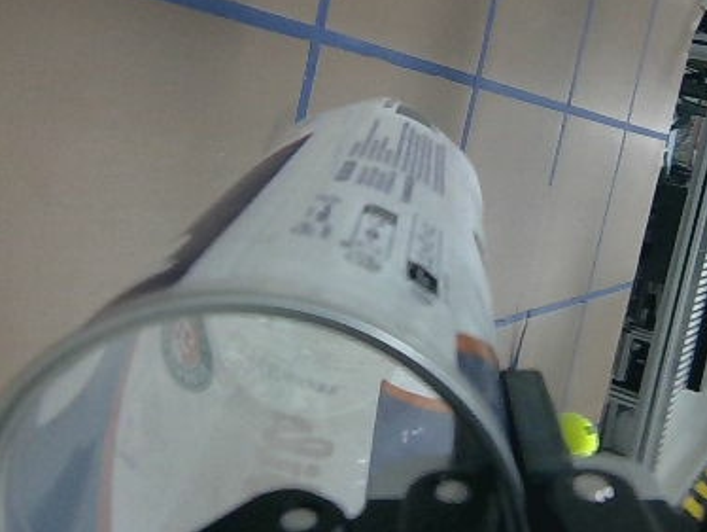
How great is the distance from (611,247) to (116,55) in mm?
932

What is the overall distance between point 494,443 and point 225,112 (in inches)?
15.88

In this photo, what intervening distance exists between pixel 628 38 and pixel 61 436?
99.6 centimetres

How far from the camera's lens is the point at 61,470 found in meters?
0.178

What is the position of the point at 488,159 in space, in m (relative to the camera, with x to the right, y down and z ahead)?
(0.125, -0.098, 0.807)

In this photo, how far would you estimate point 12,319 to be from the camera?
0.427m

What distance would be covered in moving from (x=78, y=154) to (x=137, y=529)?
275mm

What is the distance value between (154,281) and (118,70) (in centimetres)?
30.7

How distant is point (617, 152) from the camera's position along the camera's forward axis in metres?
1.131

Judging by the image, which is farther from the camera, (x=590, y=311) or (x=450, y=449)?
(x=590, y=311)

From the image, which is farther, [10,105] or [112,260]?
[112,260]

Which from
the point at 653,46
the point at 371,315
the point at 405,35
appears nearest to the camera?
the point at 371,315

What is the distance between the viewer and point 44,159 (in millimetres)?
414

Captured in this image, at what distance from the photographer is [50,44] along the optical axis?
396 millimetres

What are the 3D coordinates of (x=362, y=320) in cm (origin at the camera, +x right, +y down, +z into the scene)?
(0.1, 0.8, 13.6)

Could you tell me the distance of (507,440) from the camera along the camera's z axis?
0.129 metres

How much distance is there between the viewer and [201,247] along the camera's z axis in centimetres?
16.0

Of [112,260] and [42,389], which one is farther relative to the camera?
[112,260]

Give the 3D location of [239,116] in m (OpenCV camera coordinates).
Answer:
(-0.065, -0.086, 0.511)

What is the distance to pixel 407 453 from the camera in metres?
0.208

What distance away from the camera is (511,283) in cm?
94.0

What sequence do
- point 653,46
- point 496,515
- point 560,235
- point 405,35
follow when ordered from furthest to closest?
point 653,46 → point 560,235 → point 405,35 → point 496,515

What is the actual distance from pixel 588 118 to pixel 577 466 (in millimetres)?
938
